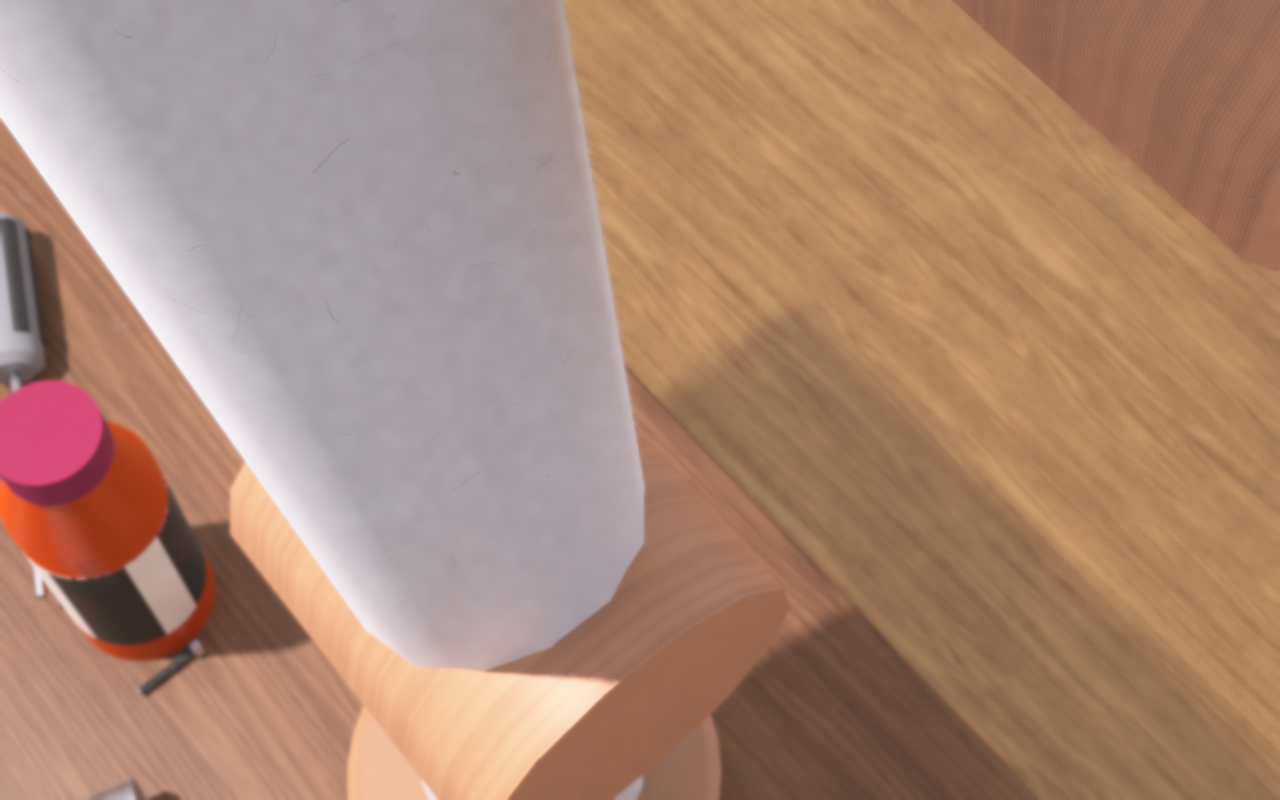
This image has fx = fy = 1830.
Estimate the real-world distance between the screwdriver located at column 19, row 318 and point column 176, row 488. Tell me briefly. -> Estimated: 3.0 inches.
Estimate the real-world distance between the bottle located at column 100, row 523 and the bolt located at column 192, row 650. Tell me briefly. -> Estimated: 3.5 inches.
Estimate the real-world distance between point column 1087, row 748 and point column 220, row 237. Tell me briefly. -> Estimated: 54.6 inches.
Estimate the real-world distance between point column 1093, row 123 and point column 151, row 719. Tell me briefly. -> Estimated: 17.3 inches.
Estimate the real-world distance between point column 366, row 740 and point column 715, row 723. Tell me briefly. -> Estimated: 4.3 inches.
How far is point column 220, row 237 from me, looking through this camera? Tell me briefly. -> 7.3 inches or so.
Please tell me the depth of the bolt located at column 192, row 650 as seen from the camera. Tell me briefly. -> Estimated at 22.1 inches.
What depth does the camera see the screwdriver located at column 19, row 318 at? Tell me briefly. -> Roughly 23.4 inches.
